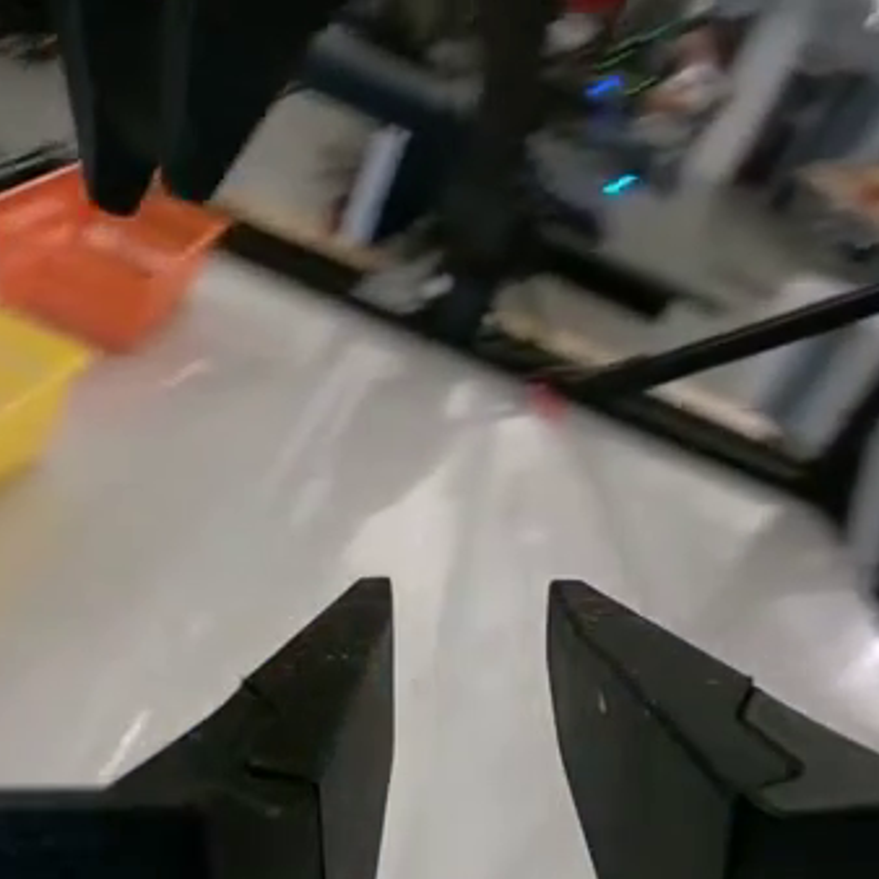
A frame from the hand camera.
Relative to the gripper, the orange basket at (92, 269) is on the left.
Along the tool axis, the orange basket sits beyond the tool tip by 39.3 centimetres.
